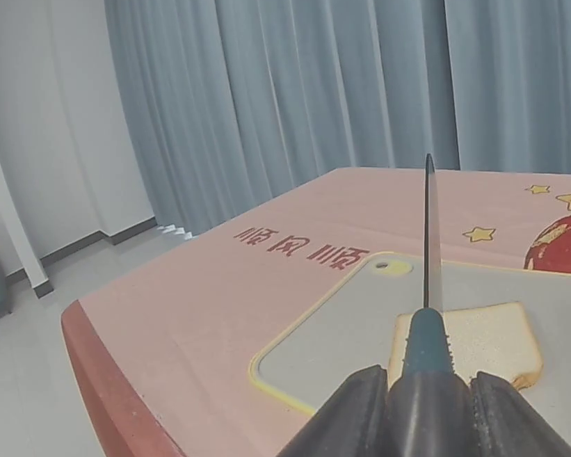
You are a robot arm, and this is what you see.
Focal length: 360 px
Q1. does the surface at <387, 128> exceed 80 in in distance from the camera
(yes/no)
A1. No.

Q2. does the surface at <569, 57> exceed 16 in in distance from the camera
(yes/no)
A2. Yes.

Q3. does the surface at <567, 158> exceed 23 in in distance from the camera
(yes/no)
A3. Yes.

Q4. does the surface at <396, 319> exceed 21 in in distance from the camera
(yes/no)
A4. No.

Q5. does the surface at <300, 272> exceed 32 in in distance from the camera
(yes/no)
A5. No.

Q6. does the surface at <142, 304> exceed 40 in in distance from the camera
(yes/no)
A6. No.

